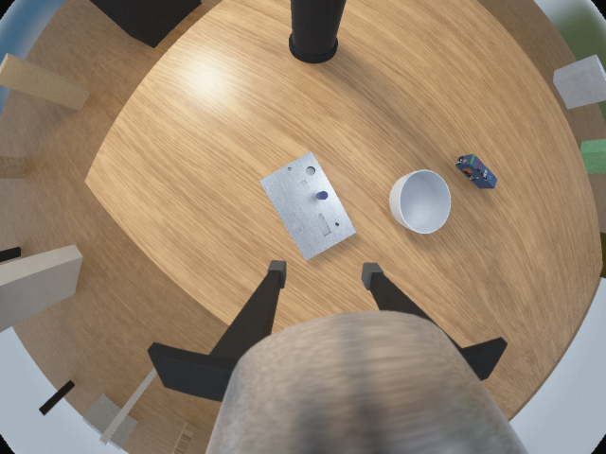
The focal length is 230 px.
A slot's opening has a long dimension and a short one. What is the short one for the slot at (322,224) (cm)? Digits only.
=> 1.3
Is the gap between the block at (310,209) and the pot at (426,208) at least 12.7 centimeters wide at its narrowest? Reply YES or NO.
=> NO
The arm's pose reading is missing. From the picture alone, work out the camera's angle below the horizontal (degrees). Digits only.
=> 83
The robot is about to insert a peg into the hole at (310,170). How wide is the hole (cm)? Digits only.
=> 1.5
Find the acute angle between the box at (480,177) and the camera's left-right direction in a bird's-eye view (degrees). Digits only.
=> 29
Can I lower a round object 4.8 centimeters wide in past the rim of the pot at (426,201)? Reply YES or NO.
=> YES
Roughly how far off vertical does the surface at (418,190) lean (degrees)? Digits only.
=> 90
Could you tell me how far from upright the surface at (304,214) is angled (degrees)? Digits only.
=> 90
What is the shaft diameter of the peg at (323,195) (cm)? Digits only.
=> 1.2
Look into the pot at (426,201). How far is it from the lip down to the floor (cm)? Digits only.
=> 4.7
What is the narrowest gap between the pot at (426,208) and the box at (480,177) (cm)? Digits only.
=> 7.3
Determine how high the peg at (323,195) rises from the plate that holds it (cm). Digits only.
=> 5.6
